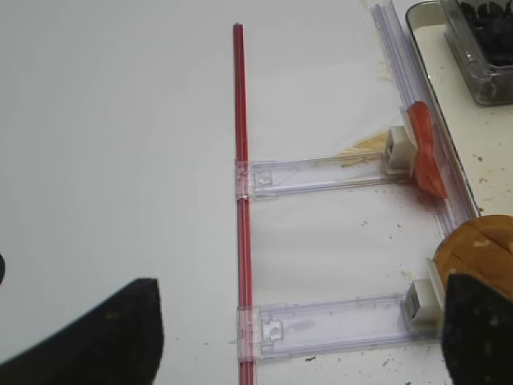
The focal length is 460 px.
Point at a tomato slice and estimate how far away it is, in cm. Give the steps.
Location: (428, 178)
Endpoints: (414, 103), (433, 195)
Size in pixels = sqrt((433 - 414)^2 + (195 - 103)^2) = 94 px
Real size: about 7.9 cm
Depth = focal length * real size / size in pixels = 460 * 7.9 / 94 = 38.7 cm
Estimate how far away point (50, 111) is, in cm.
46.3
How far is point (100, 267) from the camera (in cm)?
36.5
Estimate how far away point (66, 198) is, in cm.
40.4
